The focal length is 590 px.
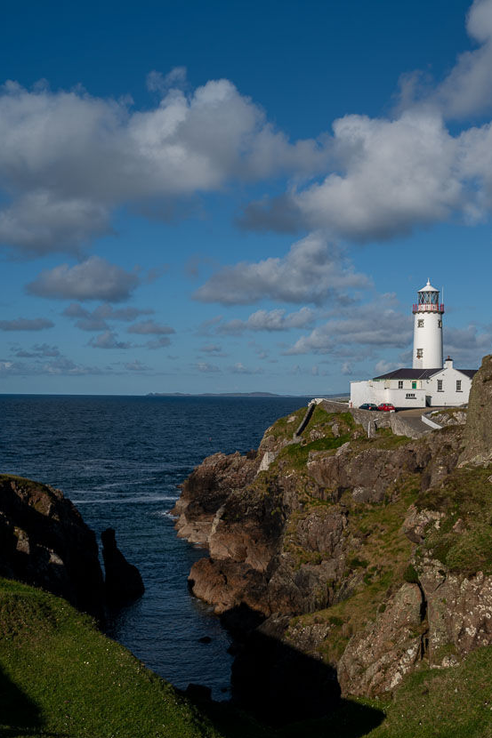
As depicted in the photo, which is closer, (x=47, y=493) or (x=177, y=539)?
(x=47, y=493)

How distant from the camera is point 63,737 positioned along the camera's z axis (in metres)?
19.6

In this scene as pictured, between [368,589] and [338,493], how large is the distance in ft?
56.0

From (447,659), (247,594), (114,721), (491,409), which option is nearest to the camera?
(114,721)

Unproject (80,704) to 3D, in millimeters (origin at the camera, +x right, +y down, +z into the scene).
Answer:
(-6261, 12761, 22261)

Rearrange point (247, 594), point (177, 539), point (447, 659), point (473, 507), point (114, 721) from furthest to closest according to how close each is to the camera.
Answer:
point (177, 539) → point (247, 594) → point (473, 507) → point (447, 659) → point (114, 721)

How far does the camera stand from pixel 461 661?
2722 centimetres

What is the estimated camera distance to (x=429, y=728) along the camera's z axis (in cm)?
2331

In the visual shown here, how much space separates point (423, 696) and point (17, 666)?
17650 millimetres

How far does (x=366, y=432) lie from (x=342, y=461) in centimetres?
1087

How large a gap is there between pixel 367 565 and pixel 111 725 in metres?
27.4

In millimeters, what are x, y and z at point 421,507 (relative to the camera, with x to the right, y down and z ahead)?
(11099, 8799, 36951)

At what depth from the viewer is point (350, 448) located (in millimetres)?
61792

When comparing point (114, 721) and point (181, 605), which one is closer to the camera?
point (114, 721)

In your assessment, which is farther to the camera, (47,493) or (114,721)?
(47,493)

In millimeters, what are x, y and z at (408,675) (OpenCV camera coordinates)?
(8217, 15488, 29242)

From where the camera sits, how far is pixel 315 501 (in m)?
59.4

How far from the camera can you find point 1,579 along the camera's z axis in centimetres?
3310

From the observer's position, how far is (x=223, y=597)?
56895mm

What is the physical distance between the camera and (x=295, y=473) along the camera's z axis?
64.8 metres

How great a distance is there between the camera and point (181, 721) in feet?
70.5

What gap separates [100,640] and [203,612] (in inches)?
1227

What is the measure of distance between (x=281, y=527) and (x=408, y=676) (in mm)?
33704
